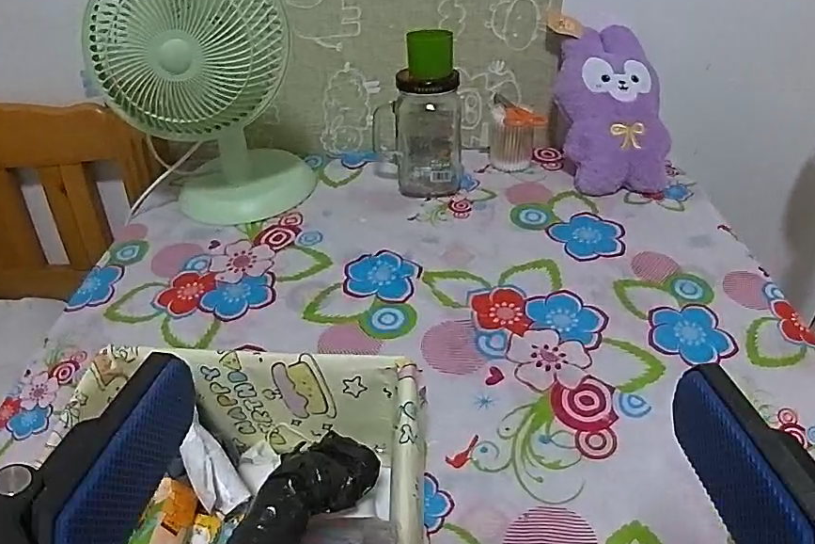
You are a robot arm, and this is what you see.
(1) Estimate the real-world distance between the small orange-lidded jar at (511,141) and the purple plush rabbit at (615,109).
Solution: Approximately 13.6 centimeters.
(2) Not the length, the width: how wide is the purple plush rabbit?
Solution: Approximately 13.2 centimeters.
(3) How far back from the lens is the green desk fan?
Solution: Approximately 51.2 centimeters.
